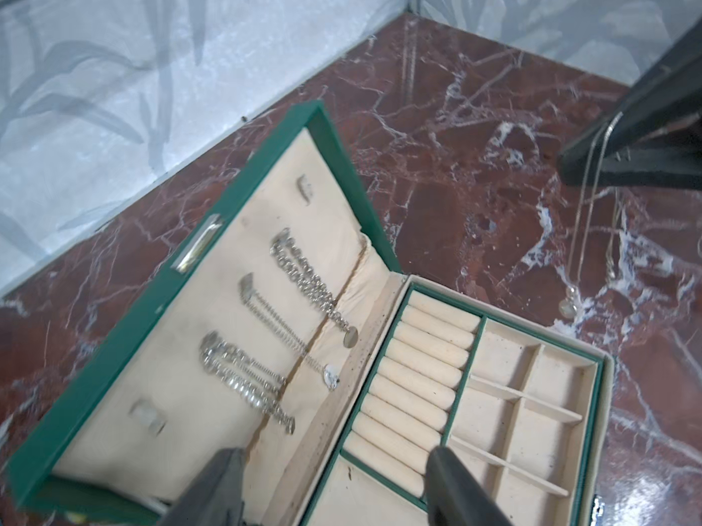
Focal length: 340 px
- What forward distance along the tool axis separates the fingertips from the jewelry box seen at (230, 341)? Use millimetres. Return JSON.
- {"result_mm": 105}
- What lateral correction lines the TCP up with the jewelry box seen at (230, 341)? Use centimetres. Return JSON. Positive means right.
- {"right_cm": -6.1}
